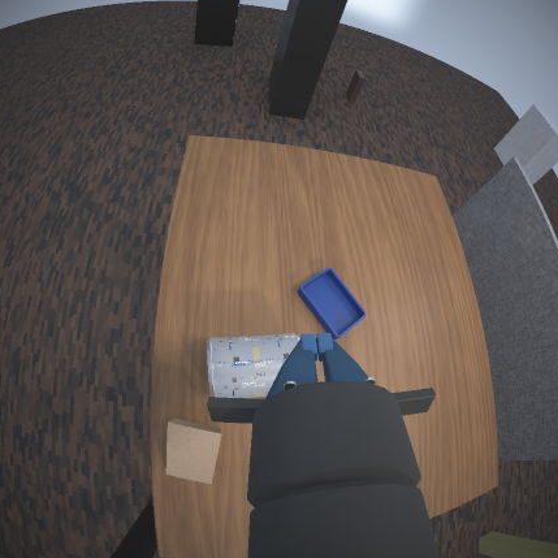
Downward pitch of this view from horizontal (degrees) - 64°
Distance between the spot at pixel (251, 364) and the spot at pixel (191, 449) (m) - 0.122 m
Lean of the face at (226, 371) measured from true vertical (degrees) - 79°
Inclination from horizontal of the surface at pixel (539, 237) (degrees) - 90°
